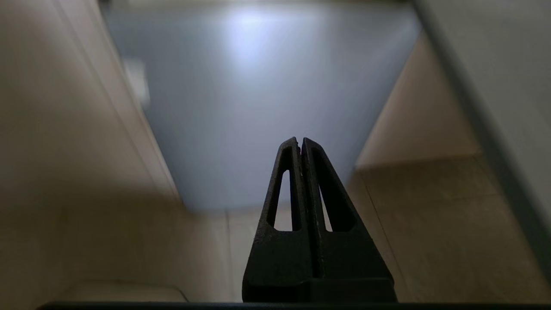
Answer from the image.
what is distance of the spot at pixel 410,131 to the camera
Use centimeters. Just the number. 97.2
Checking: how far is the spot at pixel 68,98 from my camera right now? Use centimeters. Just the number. 64.4
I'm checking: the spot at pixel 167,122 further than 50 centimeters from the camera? Yes
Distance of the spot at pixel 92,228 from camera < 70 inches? Yes
